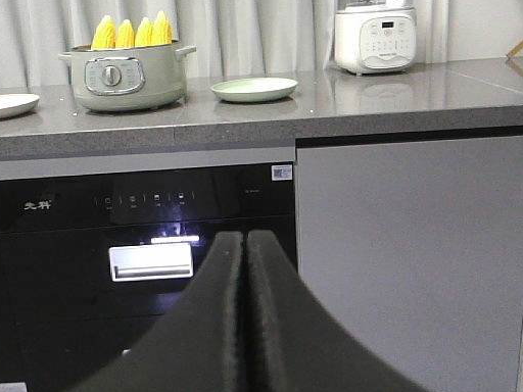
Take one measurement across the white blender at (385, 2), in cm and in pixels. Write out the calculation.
True size ≈ 20.9 cm
Endpoints: (337, 2), (412, 2)
Apparent size = 412 - 337 = 75 px
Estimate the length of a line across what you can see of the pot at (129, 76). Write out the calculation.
True size ≈ 23.6 cm
Endpoints: (71, 80), (184, 74)
Apparent size = √((184 - 71)² + (80 - 74)²) = 113 px
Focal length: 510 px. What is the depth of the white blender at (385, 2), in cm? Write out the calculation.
Depth = focal length × true size / apparent size = 510 × 20.9 / 75 = 142.1 cm
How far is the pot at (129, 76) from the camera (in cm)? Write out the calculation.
Depth = focal length × true size / apparent size = 510 × 23.6 / 113 = 106.5 cm
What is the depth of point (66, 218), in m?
1.00
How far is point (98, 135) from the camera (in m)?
0.94
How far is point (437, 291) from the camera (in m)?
1.05
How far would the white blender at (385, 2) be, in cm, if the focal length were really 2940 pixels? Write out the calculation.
Depth = focal length × true size / apparent size = 2940 × 20.9 / 75 = 819.3 cm
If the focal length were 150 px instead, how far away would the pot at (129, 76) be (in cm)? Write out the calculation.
Depth = focal length × true size / apparent size = 150 × 23.6 / 113 = 31.3 cm
